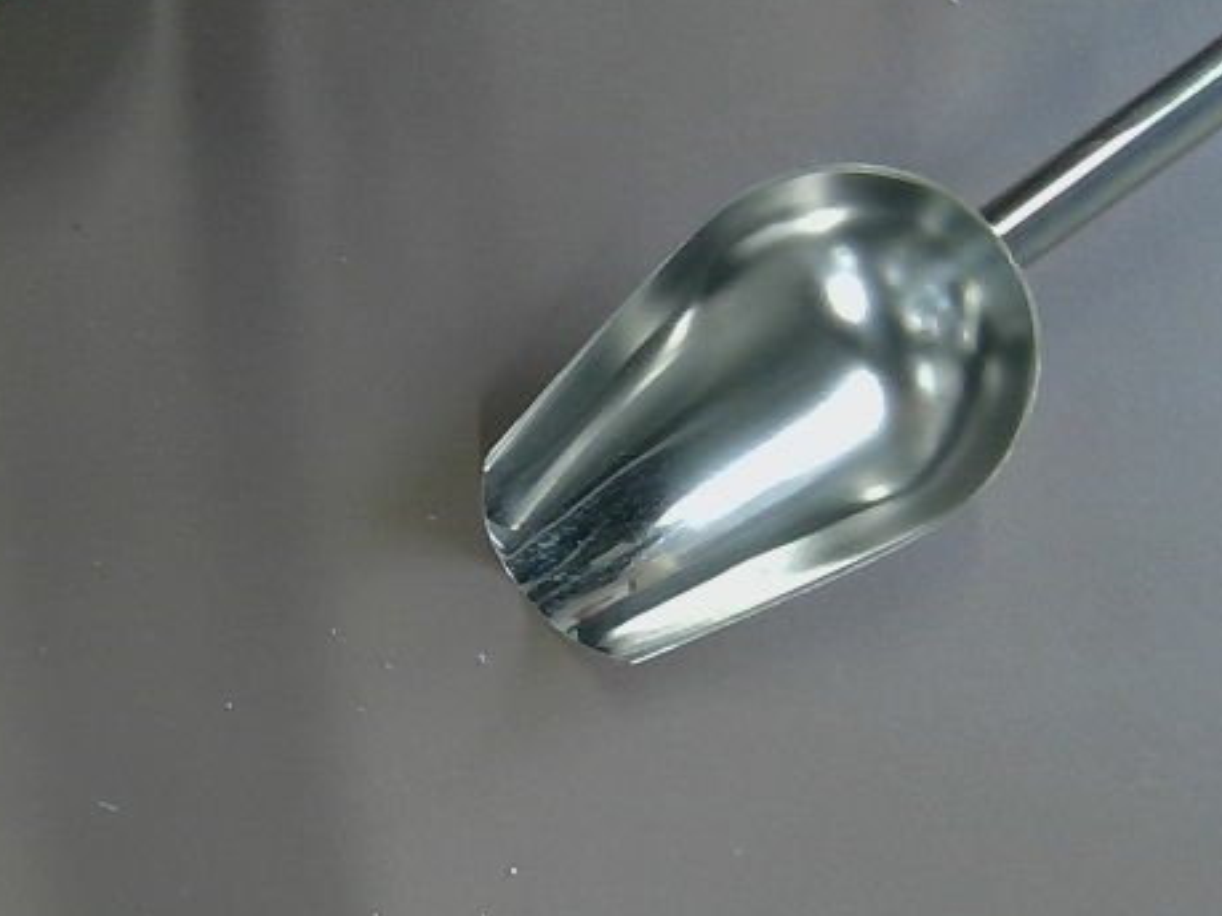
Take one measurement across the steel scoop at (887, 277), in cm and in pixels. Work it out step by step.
True size ≈ 8.3 cm
Opposite edges: (798, 177), (1019, 426)
Size in the image = sqrt((1019 - 798)^2 + (426 - 177)^2) = 333 px
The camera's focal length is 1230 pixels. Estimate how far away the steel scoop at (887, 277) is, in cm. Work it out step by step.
Distance from the camera = focal length * true size / size in the image = 1230 * 8.3 / 333 = 30.7 cm
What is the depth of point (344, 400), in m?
0.35
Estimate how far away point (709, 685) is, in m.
0.35
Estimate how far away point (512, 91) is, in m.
0.35
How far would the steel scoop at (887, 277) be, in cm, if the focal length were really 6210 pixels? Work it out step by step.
Distance from the camera = focal length * true size / size in the image = 6210 * 8.3 / 333 = 154.8 cm
